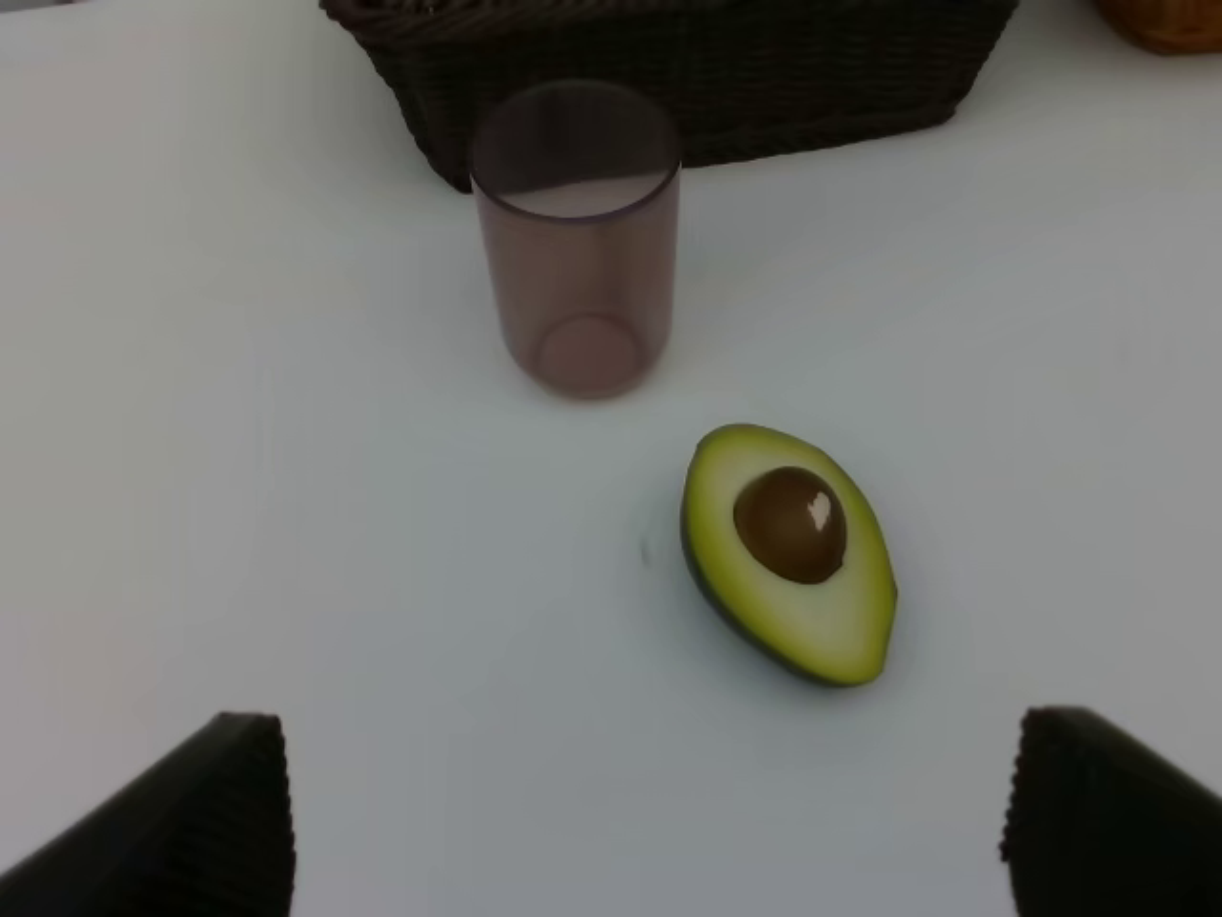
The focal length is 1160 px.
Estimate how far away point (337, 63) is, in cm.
56.2
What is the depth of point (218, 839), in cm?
9.9
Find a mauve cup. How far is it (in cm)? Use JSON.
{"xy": [575, 161], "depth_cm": 39.3}
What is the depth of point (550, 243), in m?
0.367
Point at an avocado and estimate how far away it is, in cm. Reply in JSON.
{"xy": [783, 535], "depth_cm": 36.1}
